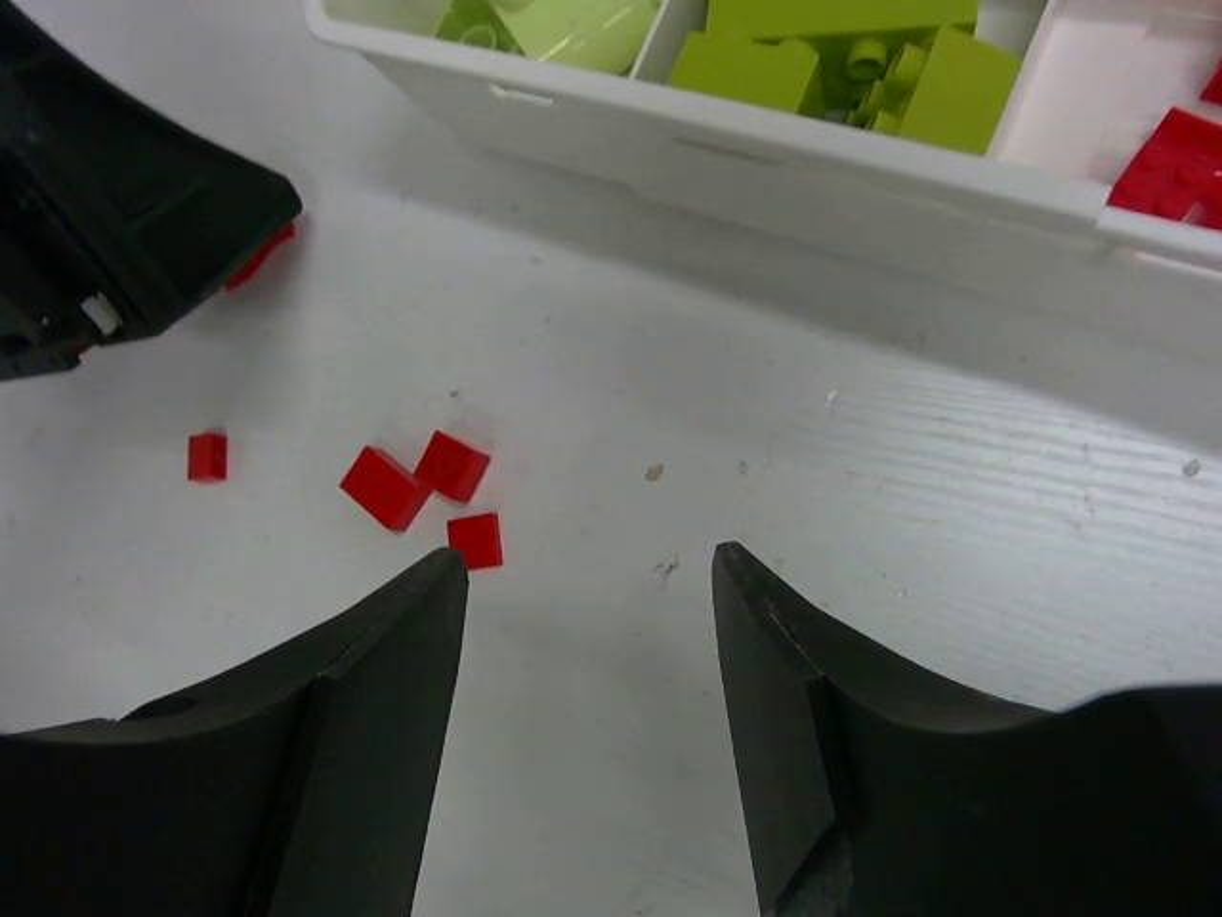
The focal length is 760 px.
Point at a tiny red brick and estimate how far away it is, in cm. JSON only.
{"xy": [375, 482], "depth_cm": 23.3}
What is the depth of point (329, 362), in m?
0.254
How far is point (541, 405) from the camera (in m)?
0.228
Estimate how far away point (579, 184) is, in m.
0.235
